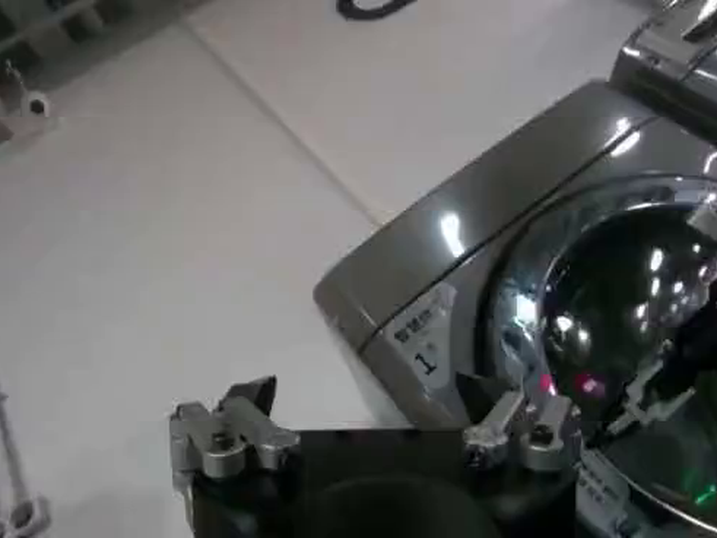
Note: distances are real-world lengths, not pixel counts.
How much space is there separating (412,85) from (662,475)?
177.7 centimetres

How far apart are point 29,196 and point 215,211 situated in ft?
2.973

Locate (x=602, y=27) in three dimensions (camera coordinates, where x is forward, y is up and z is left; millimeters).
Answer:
(2046, 1016, -1025)

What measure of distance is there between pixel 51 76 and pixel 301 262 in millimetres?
1908

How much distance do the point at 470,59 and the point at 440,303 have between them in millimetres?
1682

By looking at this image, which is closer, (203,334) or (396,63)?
(203,334)

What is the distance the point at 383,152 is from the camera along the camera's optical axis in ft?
6.178

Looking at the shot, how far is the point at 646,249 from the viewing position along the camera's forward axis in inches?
28.81

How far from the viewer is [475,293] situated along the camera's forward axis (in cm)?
72.7

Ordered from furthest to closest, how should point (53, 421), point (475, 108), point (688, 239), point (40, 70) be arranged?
point (40, 70)
point (475, 108)
point (53, 421)
point (688, 239)

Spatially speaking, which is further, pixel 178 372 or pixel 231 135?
pixel 231 135

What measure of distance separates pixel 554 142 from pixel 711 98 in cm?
28.5

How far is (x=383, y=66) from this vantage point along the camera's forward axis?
7.012 ft

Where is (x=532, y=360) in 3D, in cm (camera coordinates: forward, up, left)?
(65.1, -12.3, -23.3)

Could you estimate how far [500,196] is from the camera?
2.555 ft

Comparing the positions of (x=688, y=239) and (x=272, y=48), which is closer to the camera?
(x=688, y=239)

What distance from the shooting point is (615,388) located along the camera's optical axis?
2.216ft

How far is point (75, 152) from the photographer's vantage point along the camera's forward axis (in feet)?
7.098

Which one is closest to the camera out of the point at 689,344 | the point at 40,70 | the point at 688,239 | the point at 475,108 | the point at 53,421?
the point at 689,344

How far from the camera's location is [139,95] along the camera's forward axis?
2.300 metres

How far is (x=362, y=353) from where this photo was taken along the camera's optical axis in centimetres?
74.4

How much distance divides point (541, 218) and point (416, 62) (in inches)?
63.15

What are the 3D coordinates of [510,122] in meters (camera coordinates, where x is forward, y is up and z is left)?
(1.865, 0.563, -0.582)
